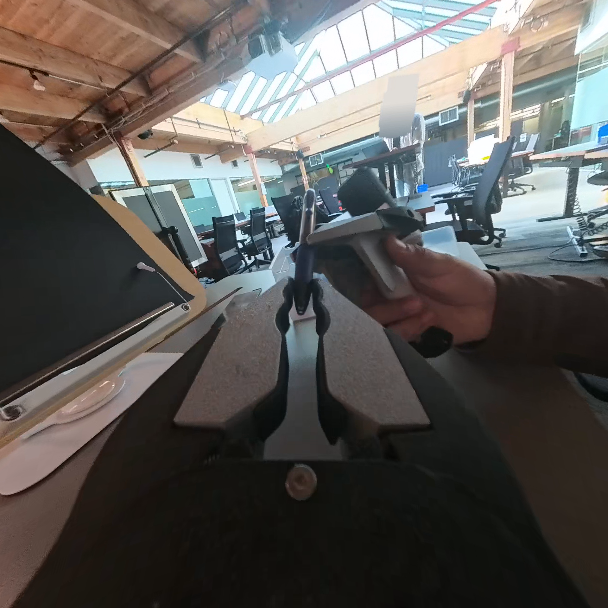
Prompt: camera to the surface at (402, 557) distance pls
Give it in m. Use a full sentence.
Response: From where the picture was taken, the surface at (402, 557) is about 0.041 m away.

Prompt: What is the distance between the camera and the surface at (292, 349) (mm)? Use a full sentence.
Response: Seen from the camera, the surface at (292, 349) lies at a depth of 362 mm.

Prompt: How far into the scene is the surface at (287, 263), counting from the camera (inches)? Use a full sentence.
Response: From the viewpoint of this photo, the surface at (287, 263) is 21.9 in away.

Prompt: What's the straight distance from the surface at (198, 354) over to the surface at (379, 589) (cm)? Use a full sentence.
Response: The estimated distance from the surface at (379, 589) to the surface at (198, 354) is 7.0 cm.

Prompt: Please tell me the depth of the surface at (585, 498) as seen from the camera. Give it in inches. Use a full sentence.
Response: Seen from the camera, the surface at (585, 498) lies at a depth of 5.6 in.

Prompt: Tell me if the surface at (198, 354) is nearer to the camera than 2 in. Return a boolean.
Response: false

